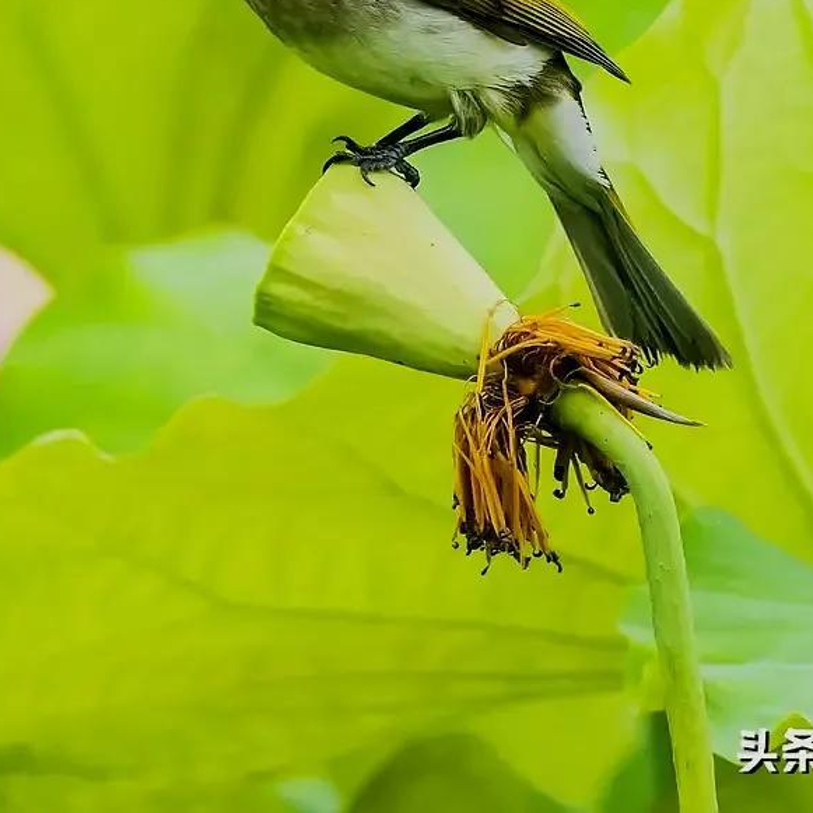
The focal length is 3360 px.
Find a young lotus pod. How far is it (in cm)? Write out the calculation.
Position in the image: (452, 332)
Opposite edges: (302, 206), (617, 497)
Span in the image = √((617 - 302)² + (497 - 206)²) = 429 px
Real span ≈ 9.0 cm
Depth = focal length · real span / span in the image = 3360 · 9.0 / 429 = 70.5 cm
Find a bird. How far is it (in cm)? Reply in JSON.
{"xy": [420, 38], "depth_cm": 81.4}
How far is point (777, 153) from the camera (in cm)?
94.3
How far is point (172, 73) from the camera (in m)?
1.116
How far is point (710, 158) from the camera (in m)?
0.936
